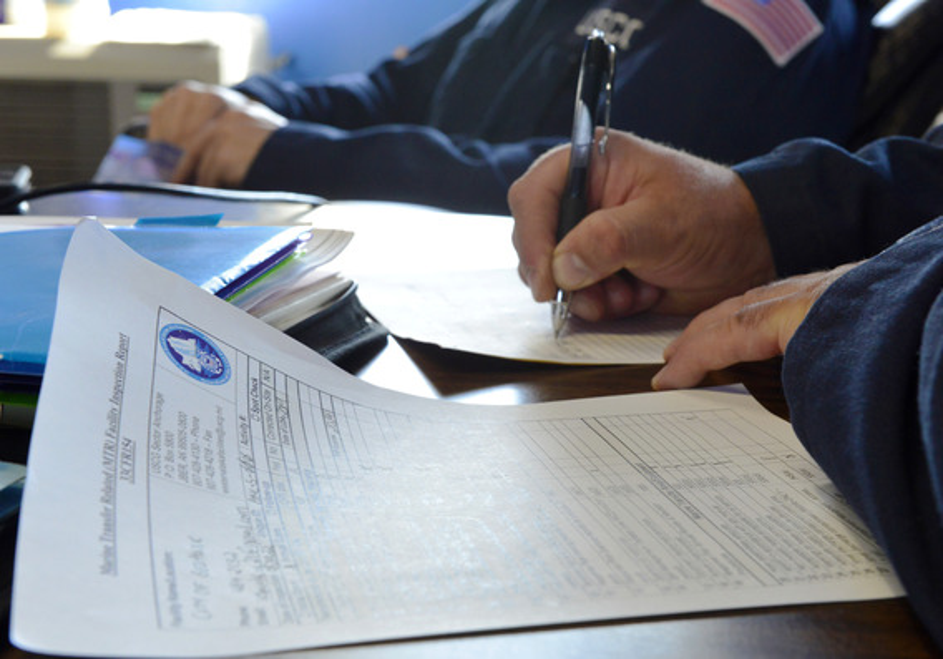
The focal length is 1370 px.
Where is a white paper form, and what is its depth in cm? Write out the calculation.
Location: (473, 289)
Edges: (314, 219), (659, 362)
Size in the image = sqrt((659 - 314)^2 + (362 - 219)^2) = 373 px
Real size ≈ 17.4 cm
Depth = focal length * real size / size in the image = 1370 * 17.4 / 373 = 63.9 cm
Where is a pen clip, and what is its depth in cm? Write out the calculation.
Location: (608, 97)
Edges: (603, 155), (611, 43)
Size in the image = sqrt((611 - 603)^2 + (155 - 43)^2) = 112 px
Real size ≈ 4.9 cm
Depth = focal length * real size / size in the image = 1370 * 4.9 / 112 = 59.9 cm
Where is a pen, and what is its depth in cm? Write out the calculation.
Location: (583, 146)
Edges: (553, 332), (600, 30)
Size in the image = sqrt((600 - 553)^2 + (332 - 30)^2) = 306 px
Real size ≈ 13.3 cm
Depth = focal length * real size / size in the image = 1370 * 13.3 / 306 = 59.5 cm
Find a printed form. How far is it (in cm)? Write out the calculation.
Location: (377, 495)
Edges: (32, 462), (882, 555)
Size in the image = sqrt((882 - 32)^2 + (555 - 462)^2) = 855 px
Real size ≈ 25.6 cm
Depth = focal length * real size / size in the image = 1370 * 25.6 / 855 = 41.0 cm
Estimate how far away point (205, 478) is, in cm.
40.8
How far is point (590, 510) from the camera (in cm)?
42.0
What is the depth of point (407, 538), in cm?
40.2
